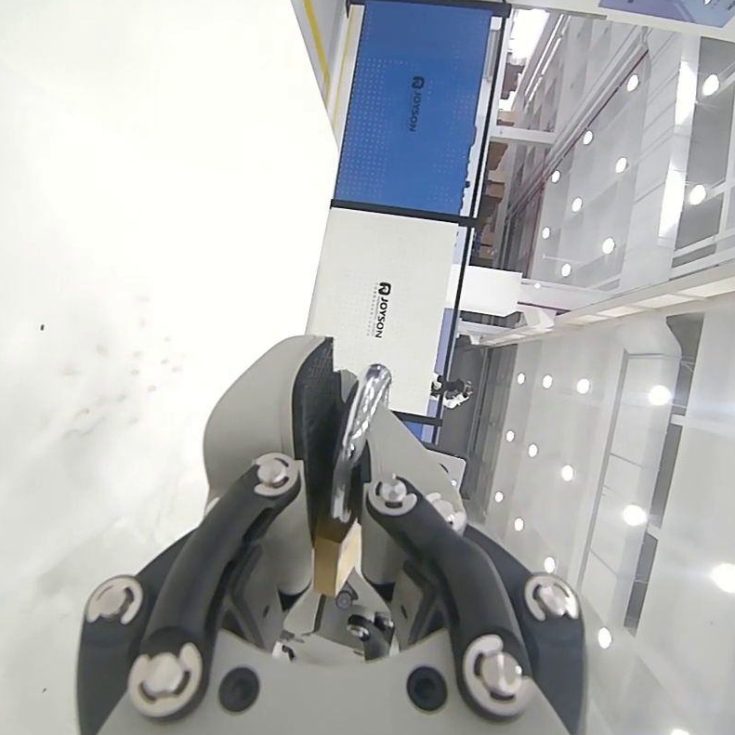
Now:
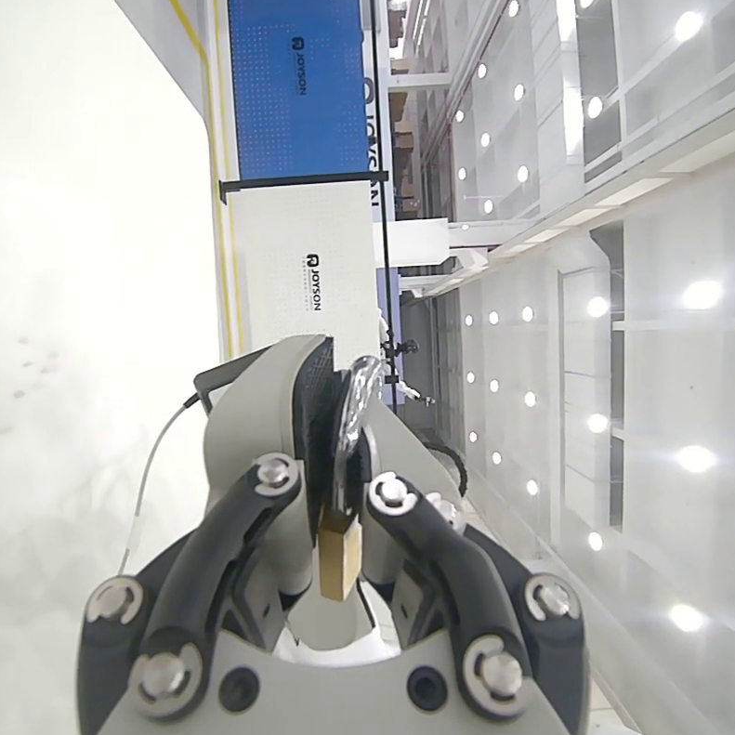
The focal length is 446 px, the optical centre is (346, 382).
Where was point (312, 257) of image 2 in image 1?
[384, 286]
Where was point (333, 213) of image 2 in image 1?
[412, 246]
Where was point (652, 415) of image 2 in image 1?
[695, 521]
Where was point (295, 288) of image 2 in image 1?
[361, 311]
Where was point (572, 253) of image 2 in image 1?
[644, 335]
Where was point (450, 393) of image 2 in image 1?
[485, 447]
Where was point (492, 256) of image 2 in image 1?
[560, 321]
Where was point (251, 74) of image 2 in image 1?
[365, 102]
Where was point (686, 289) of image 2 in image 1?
out of view
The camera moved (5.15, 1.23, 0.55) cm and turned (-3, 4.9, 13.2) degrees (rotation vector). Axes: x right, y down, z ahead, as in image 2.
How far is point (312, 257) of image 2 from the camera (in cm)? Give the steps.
Match in image 1: (384, 286)
Lens distortion: small
Corrected for the turn = (384, 286) rotated by (3, -4.9, -13.2) degrees = (320, 260)
Shift in x = 320 − 312 = 8 px, too small to triangulate
Depth by eye ≈ 303.6 cm
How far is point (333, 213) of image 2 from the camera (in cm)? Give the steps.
Match in image 1: (412, 246)
Lens distortion: small
Corrected for the turn = (412, 246) rotated by (3, -4.9, -13.2) degrees = (339, 214)
Shift in x = 339 − 333 = 6 px, too small to triangulate
Depth by eye ≈ 299.6 cm
